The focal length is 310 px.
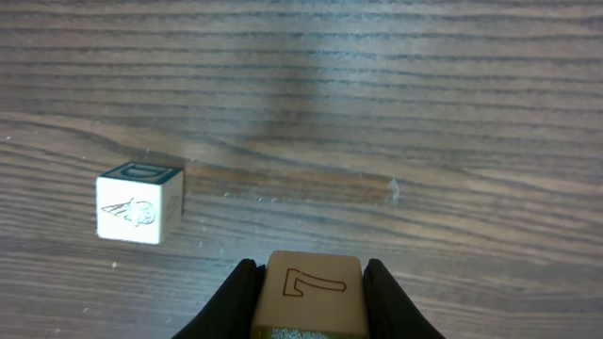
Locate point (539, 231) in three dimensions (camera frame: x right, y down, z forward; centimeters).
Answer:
(14.5, 3.7, 18.5)

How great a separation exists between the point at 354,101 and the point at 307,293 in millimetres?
108

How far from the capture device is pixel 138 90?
15.5cm

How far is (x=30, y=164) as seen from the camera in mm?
163

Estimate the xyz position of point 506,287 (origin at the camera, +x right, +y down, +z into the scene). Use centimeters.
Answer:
(13.1, 7.6, 19.5)

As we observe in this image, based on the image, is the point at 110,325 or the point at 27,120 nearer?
the point at 27,120

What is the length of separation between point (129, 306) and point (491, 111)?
242 millimetres

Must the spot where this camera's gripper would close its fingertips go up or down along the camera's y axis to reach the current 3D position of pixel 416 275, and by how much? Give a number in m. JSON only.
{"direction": "down", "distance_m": 0.032}

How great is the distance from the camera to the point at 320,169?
170 mm

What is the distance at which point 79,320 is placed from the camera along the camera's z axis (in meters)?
0.19

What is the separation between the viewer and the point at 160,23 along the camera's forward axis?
14.8 cm

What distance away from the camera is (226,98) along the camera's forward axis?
158 mm

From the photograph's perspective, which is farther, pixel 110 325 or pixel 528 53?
pixel 110 325

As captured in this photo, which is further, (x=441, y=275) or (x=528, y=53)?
(x=441, y=275)

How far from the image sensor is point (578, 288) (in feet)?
0.65

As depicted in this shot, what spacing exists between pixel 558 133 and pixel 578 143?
14mm

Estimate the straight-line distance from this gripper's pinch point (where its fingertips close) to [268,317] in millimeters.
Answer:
21

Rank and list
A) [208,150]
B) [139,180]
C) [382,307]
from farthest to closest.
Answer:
[208,150] → [139,180] → [382,307]

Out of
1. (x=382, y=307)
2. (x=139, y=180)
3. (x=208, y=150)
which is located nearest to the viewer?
(x=382, y=307)

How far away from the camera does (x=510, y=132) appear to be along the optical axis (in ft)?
0.55

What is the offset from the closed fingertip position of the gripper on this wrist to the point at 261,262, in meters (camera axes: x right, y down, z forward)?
(-0.024, 0.022, 0.089)

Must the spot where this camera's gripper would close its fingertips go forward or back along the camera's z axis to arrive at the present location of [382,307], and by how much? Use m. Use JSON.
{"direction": "back", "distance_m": 0.026}

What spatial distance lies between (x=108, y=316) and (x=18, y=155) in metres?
0.11

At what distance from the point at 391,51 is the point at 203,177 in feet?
0.39

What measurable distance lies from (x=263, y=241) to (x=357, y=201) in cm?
6.0

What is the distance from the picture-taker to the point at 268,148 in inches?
6.52

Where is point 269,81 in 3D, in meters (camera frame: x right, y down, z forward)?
(-0.017, -0.045, 0.157)
